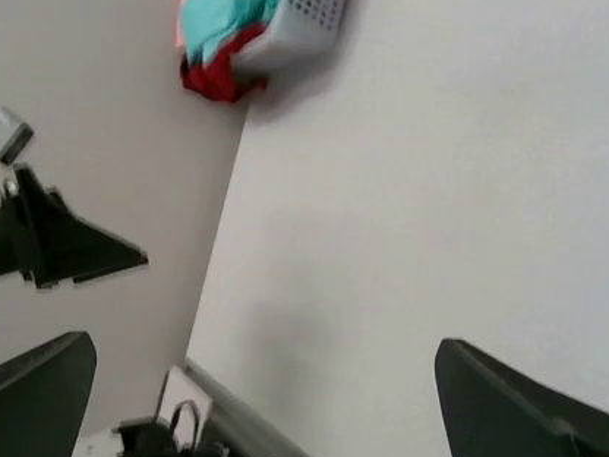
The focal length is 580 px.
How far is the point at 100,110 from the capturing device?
2.991 ft

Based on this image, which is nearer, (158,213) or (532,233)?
(532,233)

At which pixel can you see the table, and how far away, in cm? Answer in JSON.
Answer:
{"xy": [267, 352], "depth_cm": 74.0}

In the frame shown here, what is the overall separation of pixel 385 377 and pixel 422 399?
0.174 feet

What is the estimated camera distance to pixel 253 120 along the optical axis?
0.968 m

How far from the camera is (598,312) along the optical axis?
1.233ft

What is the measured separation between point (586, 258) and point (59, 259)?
41.7cm

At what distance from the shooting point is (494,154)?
0.494m

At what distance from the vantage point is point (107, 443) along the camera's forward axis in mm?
666

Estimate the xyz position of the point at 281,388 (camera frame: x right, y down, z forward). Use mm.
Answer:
(-27, 196, 685)

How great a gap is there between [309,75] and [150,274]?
1.364 feet

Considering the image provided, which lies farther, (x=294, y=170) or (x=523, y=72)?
(x=294, y=170)

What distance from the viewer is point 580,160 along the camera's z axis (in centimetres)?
42.1

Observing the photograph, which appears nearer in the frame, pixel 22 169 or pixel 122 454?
pixel 22 169

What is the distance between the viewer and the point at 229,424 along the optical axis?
30.52 inches

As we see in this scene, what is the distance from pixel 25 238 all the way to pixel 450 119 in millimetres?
395

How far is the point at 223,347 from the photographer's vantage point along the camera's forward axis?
0.854m

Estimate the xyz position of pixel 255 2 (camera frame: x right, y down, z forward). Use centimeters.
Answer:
(-6.4, -29.5, 77.8)
